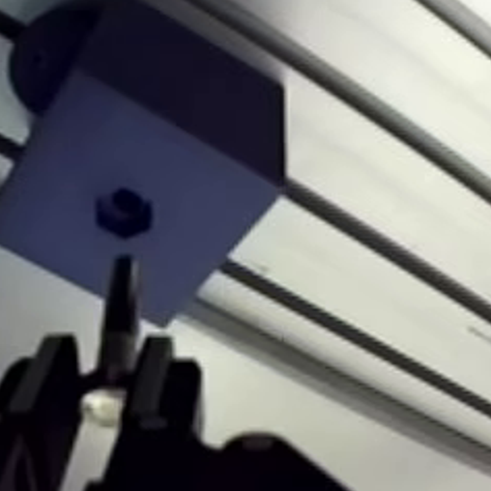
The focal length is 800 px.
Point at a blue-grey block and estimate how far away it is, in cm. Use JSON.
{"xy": [160, 125], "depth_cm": 23.0}
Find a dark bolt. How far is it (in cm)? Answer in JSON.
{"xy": [121, 206], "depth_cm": 25.9}
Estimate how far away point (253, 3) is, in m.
0.274
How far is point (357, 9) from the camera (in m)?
0.275
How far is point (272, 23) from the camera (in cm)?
27.9
